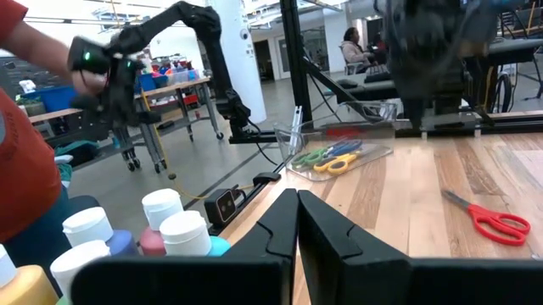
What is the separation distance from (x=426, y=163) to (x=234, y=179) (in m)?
2.08

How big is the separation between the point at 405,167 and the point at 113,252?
1.734 feet

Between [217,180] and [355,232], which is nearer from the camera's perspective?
[355,232]

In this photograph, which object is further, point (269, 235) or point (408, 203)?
point (408, 203)

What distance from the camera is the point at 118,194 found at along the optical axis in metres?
2.64

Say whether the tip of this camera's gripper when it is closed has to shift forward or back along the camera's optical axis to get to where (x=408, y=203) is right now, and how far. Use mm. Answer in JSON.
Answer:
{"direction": "forward", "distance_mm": 326}

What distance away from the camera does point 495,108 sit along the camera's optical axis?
4.514 feet

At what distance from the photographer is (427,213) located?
0.41 metres

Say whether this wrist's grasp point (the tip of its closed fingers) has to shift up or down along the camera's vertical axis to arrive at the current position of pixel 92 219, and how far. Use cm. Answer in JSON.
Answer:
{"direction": "down", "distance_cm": 3.1}

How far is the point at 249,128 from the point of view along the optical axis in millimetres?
964

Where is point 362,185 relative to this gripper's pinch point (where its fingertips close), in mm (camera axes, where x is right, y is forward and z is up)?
(161, 410, -42)

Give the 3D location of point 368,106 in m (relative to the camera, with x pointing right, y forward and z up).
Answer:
(0.261, 0.739, 0.128)

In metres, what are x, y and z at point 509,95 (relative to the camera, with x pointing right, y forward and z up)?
(1.111, 1.275, 0.274)

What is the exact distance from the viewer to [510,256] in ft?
1.00

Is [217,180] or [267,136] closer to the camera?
[267,136]

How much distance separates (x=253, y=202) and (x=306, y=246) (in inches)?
18.26

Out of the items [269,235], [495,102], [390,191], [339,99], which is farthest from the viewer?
[495,102]

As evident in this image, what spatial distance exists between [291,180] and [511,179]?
381 mm

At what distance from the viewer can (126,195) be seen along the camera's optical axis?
257.2 centimetres

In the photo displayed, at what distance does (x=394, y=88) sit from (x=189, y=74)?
2.98m

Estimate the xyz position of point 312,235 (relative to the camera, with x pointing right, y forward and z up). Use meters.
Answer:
(0.012, 0.077, -0.023)

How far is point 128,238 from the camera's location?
8.69 inches

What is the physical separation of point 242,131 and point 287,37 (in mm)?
342

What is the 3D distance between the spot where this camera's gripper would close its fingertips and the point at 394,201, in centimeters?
39.5

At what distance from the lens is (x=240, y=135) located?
0.94 metres

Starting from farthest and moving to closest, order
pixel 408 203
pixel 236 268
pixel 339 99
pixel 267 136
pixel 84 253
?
pixel 267 136 > pixel 339 99 > pixel 408 203 > pixel 84 253 > pixel 236 268

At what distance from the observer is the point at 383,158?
24.16 inches
